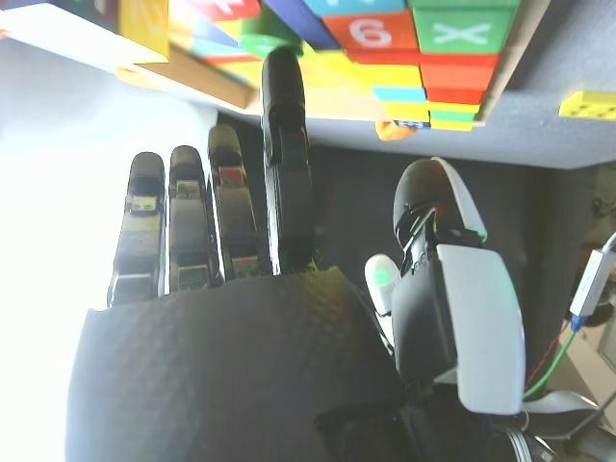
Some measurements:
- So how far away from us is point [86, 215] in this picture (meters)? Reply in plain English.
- Point [86, 215] appears at a camera distance of 0.383 meters.
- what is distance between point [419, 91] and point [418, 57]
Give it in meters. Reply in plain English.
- The 3D distance between point [419, 91] and point [418, 57] comes to 0.046 meters.
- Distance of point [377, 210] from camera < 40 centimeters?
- no
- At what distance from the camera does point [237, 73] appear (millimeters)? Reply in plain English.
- The depth of point [237, 73] is 270 millimeters.
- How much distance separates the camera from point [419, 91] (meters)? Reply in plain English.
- The distance between the lens and point [419, 91] is 0.158 meters.
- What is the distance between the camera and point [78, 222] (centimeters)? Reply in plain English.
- Point [78, 222] sits 37.9 centimeters from the camera.
